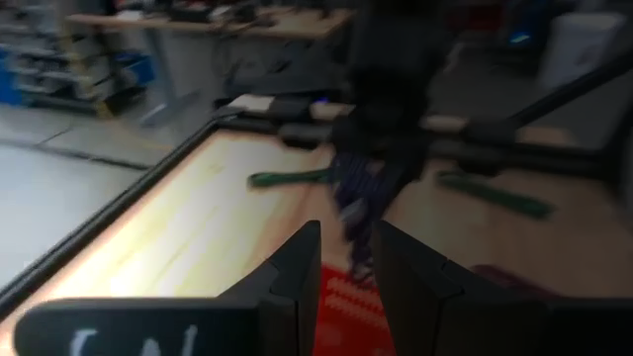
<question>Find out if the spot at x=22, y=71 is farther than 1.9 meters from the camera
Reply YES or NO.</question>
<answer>YES</answer>
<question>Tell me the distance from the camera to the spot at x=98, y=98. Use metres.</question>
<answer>2.44 meters</answer>
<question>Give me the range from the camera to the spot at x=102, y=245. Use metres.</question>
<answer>0.43 meters</answer>
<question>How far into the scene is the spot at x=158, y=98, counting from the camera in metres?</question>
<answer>2.94 meters</answer>
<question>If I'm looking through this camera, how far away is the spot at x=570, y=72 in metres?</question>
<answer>2.72 meters</answer>
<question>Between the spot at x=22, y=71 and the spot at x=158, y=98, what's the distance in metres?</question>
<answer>0.98 meters</answer>
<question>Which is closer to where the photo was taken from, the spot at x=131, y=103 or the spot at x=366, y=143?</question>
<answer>the spot at x=366, y=143</answer>
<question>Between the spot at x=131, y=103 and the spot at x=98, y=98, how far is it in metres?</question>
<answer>0.39 meters</answer>
